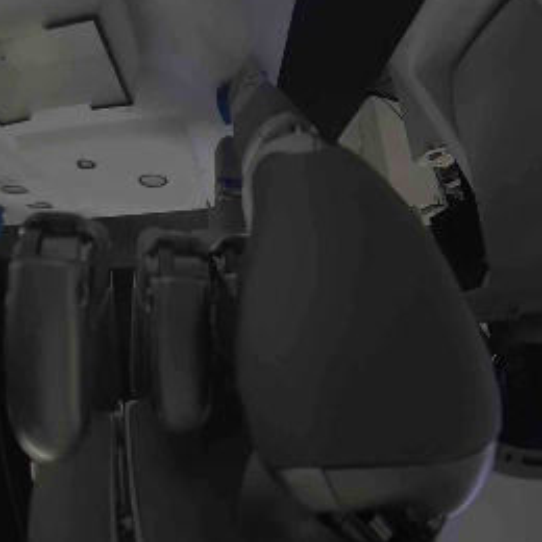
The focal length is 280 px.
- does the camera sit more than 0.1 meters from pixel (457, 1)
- yep
